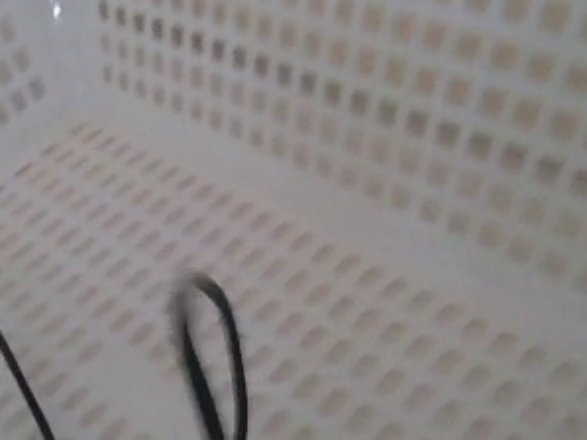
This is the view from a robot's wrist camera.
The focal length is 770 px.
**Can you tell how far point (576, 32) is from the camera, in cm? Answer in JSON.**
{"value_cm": 21.2}

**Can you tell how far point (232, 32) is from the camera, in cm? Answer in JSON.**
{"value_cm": 28.3}

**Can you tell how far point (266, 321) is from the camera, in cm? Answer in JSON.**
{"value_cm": 25.1}

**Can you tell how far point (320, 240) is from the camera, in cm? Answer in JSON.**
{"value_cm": 27.3}

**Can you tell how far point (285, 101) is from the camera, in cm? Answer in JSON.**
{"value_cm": 28.2}

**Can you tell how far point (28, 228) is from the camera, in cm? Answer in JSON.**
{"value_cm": 29.1}

